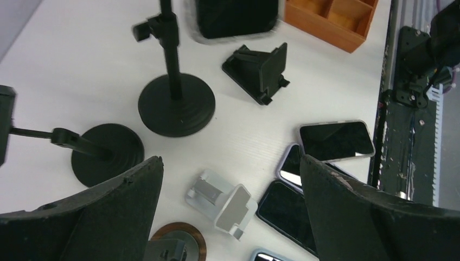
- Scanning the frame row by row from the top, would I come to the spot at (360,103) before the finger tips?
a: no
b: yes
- b
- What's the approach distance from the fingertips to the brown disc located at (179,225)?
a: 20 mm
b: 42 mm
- b
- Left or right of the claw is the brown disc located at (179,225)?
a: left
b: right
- a
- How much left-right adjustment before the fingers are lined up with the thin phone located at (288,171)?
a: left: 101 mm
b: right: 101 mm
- b
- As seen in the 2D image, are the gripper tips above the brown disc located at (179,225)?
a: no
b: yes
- b
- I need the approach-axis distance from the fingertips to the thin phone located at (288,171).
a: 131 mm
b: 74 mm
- a
